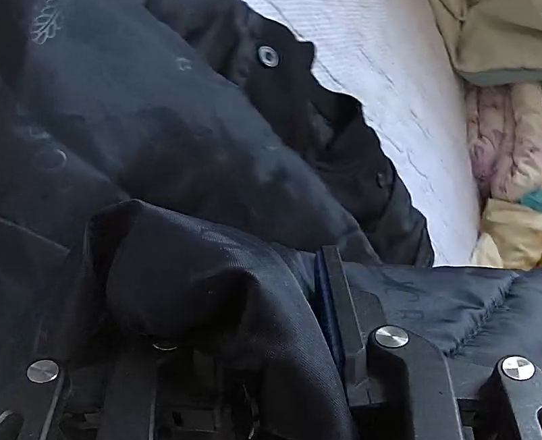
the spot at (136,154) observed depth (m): 0.146
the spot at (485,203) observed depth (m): 0.834
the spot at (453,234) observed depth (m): 0.660
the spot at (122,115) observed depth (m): 0.137
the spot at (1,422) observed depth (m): 0.054
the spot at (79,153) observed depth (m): 0.128
